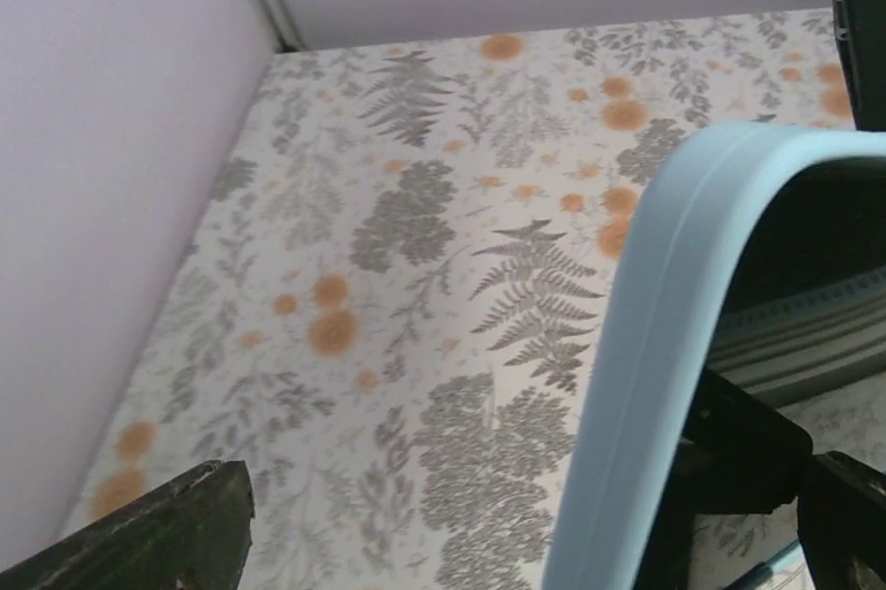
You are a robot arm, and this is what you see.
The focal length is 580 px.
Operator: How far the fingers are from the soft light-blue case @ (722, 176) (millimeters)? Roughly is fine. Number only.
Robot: 58
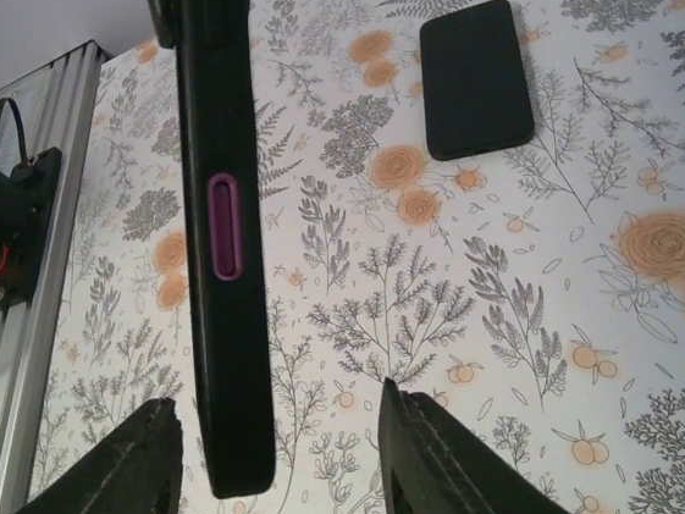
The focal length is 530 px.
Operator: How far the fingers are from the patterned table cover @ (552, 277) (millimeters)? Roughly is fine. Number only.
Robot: 255
